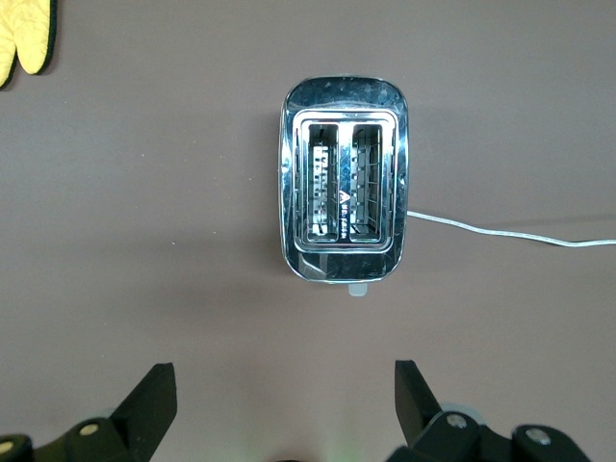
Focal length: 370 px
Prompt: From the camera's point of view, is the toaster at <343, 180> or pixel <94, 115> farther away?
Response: pixel <94, 115>

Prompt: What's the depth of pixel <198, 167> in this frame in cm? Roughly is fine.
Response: roughly 62 cm

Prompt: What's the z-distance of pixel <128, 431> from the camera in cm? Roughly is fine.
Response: roughly 11 cm

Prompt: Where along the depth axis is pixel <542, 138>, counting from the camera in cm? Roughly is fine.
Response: roughly 61 cm

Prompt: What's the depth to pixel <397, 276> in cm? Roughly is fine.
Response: roughly 65 cm

